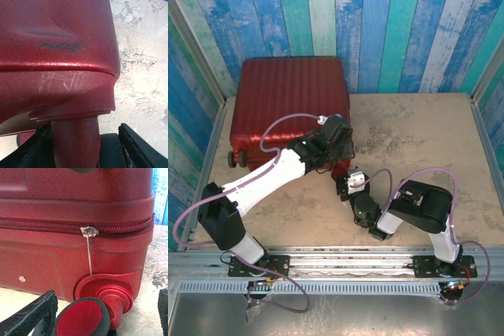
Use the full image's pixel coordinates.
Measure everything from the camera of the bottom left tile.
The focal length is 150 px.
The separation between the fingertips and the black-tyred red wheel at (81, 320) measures 3.2 cm.
